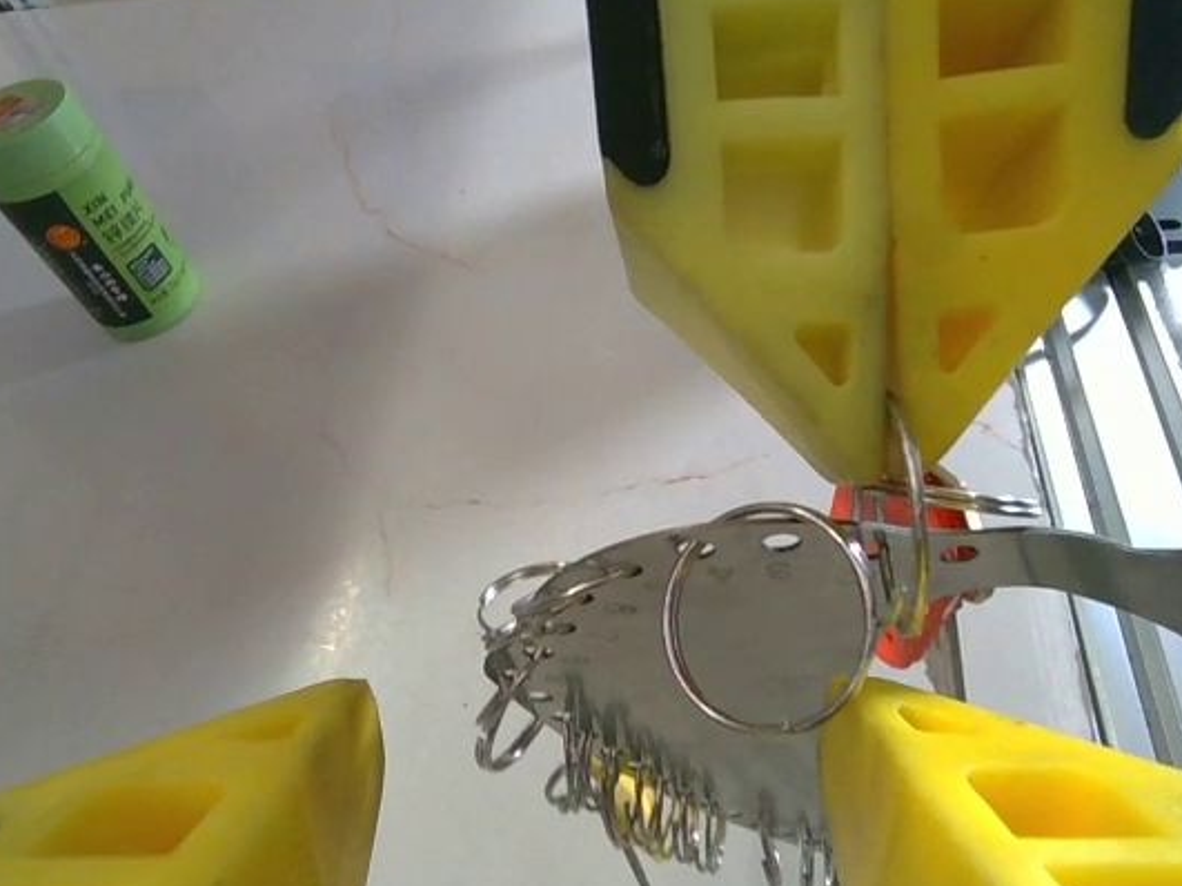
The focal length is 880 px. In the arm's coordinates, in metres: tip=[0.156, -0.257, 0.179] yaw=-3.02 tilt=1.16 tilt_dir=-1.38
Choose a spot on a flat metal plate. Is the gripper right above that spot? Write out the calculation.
Flat metal plate: at (639, 635)
Going straight down, the gripper lands at: (629, 788)
Gap right in the image ≈ 0.004 m
Gap up in the image ≈ 0.013 m
Image right, in the arm's axes = (cos(yaw), sin(yaw)) = (cos(-3.02), sin(-3.02)) = (-0.993, -0.121)
Image up, in the arm's axes = (-sin(yaw), cos(yaw)) = (0.121, -0.993)
Move = gap right * image right + gap up * image up = 0.004 * (-0.993, -0.121) + 0.013 * (0.121, -0.993) = (-0.002, -0.013) m
Target = tip + move = (0.156, -0.257) + (-0.002, -0.013) = (0.154, -0.270) m
Distance to move = sqrt((-0.002)^2 + (-0.013)^2) = 0.013 m
Lined up (within 0.02 m)? 0.013 < 0.02, so yes
